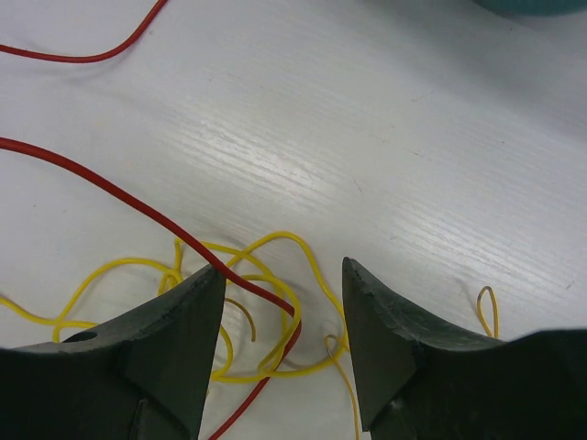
What's the distance to point (407,133) from the camera position? (in m) About 0.184 m.
What's the distance to point (400,111) from the camera position? (in m) About 0.185 m.
What's the distance to point (521,137) from the camera position? (in m) About 0.178 m.
What's the distance to point (399,406) from the camera position? (in m) About 0.068 m.
What's the distance to point (276,327) from the camera position? (in m) About 0.189 m.
What's the distance to point (78,133) from the camera position? (in m) About 0.204 m.
What's the depth to point (182,83)? (in m) About 0.198 m.
